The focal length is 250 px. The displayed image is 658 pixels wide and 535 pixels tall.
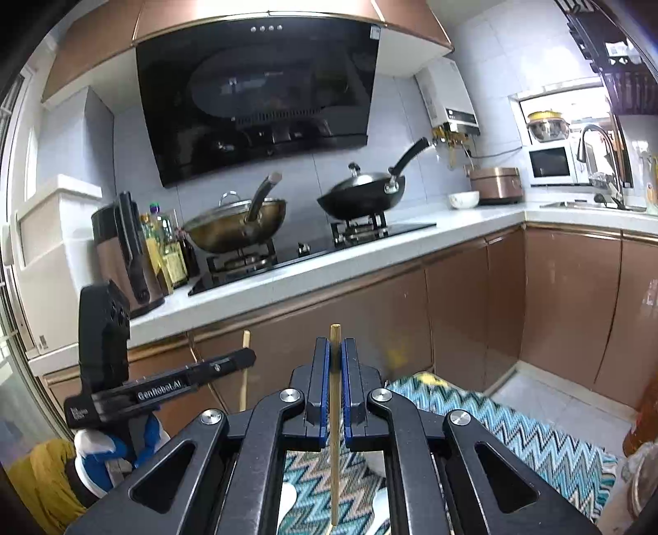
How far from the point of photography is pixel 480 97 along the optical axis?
1.132 meters

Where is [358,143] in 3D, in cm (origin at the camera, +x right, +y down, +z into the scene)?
(10.9, -61.8, 103.1)

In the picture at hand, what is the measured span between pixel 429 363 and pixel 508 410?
31.1 centimetres

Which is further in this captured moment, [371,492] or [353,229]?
[353,229]

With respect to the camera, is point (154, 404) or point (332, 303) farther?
point (332, 303)

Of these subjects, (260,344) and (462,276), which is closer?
(260,344)

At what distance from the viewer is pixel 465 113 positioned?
44.45 inches

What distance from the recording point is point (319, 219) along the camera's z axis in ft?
3.557

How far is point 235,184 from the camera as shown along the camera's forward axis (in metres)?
0.926

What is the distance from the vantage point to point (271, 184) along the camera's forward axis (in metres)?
0.424

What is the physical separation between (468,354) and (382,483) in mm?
582

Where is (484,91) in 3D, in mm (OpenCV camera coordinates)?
(973, -1222, 1085)

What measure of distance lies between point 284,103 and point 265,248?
1.763 feet

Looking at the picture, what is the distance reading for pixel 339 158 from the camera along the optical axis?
3.504 ft

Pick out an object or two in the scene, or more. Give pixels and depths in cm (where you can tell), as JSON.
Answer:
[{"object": "brass-coloured chopstick", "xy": [335, 473]}, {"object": "white counter", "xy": [370, 255], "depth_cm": 54.0}, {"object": "lidded pan", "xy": [234, 224], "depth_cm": 59.7}, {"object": "zigzag-patterned mat", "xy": [514, 428], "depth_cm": 34.0}, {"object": "black wok", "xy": [362, 195], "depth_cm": 73.5}]

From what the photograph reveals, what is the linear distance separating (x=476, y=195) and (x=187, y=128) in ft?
4.446

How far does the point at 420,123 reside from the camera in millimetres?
1196

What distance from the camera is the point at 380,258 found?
0.551 m
